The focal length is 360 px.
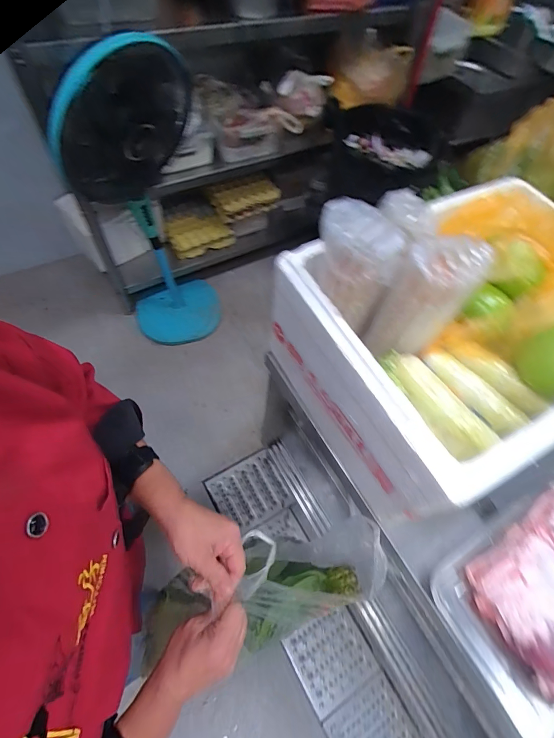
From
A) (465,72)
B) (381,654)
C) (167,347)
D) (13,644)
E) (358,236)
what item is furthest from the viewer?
(465,72)

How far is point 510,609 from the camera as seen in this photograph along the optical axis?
1.874 feet

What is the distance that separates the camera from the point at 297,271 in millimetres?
588

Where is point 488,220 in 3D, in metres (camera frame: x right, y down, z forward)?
(0.423, -0.298, 0.729)

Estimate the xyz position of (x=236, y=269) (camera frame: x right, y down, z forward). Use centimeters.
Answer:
(-23.1, -56.5, 206.6)

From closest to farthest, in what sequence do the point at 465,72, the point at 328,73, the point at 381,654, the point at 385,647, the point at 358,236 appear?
1. the point at 358,236
2. the point at 385,647
3. the point at 381,654
4. the point at 328,73
5. the point at 465,72

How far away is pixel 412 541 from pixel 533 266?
21.48 inches

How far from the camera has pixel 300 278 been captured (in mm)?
581

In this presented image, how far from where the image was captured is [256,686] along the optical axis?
1188mm

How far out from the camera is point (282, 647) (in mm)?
1238

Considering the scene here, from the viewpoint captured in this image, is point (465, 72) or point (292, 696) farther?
point (465, 72)

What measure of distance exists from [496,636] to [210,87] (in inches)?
76.44

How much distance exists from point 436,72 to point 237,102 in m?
0.929

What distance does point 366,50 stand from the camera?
142.8 centimetres

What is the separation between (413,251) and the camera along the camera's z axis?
47.8 centimetres

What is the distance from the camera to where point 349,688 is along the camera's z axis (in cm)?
118.9

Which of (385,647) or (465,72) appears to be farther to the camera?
(465,72)

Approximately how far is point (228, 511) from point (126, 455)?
1.142 meters

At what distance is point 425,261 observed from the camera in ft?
1.627

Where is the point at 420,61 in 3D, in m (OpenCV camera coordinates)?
(0.599, -1.288, 1.522)

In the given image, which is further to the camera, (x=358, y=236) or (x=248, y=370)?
(x=248, y=370)

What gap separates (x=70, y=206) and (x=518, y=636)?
5.759ft

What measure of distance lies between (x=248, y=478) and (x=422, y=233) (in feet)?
3.912
